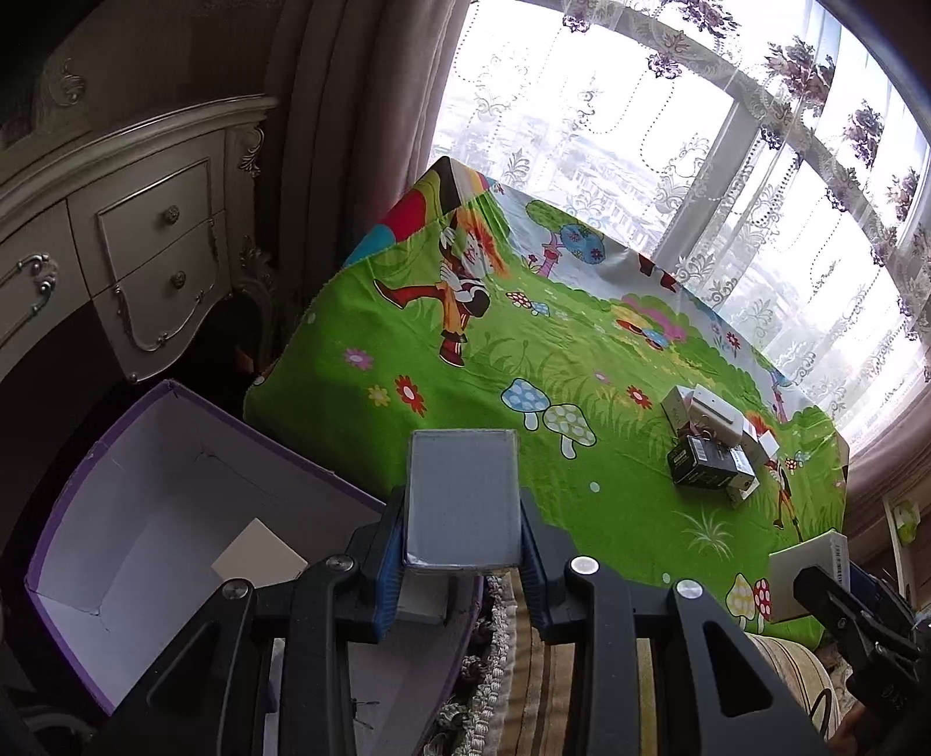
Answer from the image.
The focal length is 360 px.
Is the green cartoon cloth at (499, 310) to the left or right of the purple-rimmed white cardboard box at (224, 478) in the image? Right.
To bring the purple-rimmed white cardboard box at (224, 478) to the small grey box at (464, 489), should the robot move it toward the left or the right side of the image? Right.
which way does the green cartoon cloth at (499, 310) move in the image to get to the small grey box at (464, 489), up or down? Down.
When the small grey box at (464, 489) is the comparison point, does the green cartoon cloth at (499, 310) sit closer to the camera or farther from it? Farther.
